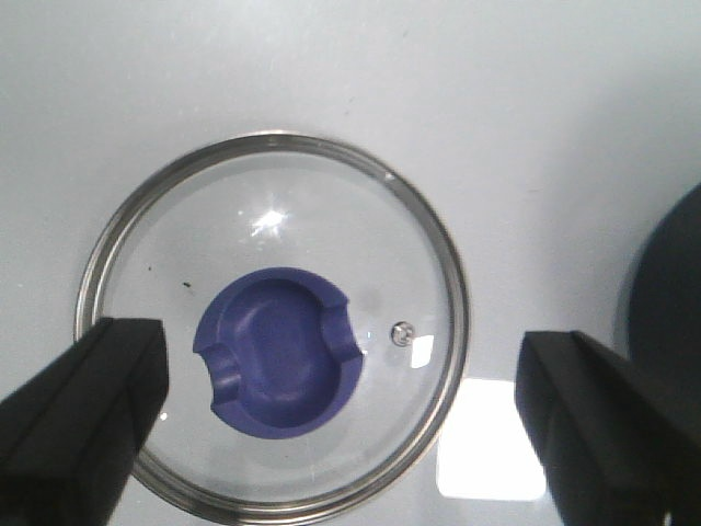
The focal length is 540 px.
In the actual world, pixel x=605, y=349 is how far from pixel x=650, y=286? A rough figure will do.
~18 cm
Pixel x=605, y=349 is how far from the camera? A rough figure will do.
~9 cm
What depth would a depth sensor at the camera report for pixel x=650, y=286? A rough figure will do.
~24 cm
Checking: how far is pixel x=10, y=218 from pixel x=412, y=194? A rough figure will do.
~17 cm
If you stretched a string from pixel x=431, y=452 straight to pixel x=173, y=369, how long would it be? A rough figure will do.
~12 cm
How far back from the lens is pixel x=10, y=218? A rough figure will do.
~23 cm
